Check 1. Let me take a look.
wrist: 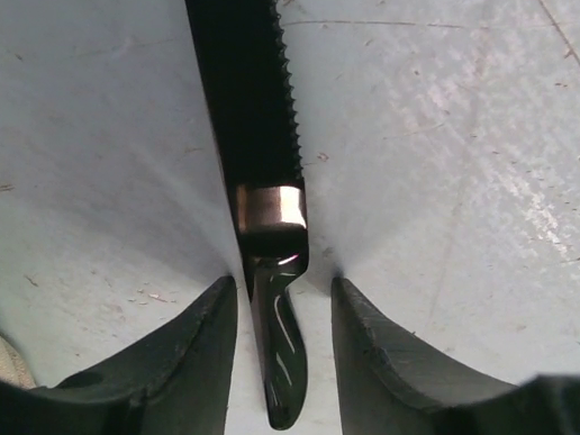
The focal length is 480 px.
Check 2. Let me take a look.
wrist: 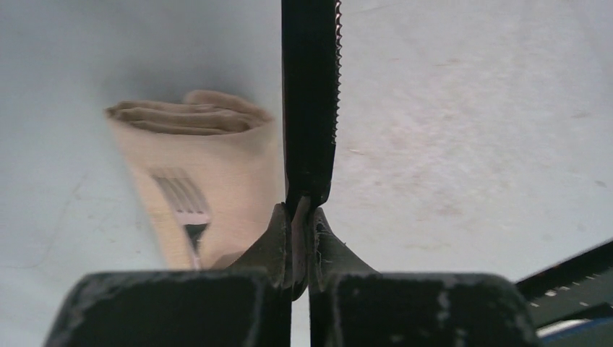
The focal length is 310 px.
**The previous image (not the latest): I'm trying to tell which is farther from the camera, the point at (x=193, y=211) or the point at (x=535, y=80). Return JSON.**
{"estimate": "point at (x=193, y=211)"}

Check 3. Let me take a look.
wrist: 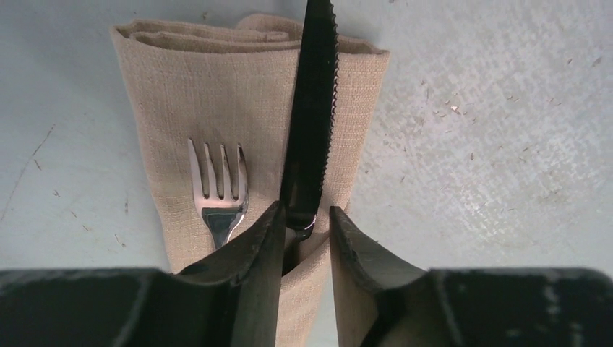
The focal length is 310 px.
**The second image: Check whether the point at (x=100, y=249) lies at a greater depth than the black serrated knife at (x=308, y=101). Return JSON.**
{"estimate": true}

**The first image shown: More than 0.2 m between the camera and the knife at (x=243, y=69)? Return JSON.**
{"estimate": false}

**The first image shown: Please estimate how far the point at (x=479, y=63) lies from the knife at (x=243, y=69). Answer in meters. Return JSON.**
{"estimate_m": 0.049}

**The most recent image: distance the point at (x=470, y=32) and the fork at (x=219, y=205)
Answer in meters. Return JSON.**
{"estimate_m": 0.134}

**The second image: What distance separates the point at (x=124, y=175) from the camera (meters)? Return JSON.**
{"estimate_m": 0.222}

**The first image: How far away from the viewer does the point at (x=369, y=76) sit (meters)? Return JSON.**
{"estimate_m": 0.104}

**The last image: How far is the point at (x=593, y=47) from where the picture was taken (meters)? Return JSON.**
{"estimate_m": 0.127}

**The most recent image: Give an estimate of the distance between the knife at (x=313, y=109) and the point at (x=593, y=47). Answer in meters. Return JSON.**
{"estimate_m": 0.118}

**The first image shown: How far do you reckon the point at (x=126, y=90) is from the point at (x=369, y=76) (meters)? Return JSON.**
{"estimate_m": 0.053}

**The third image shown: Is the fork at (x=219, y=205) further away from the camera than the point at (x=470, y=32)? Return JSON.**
{"estimate": true}

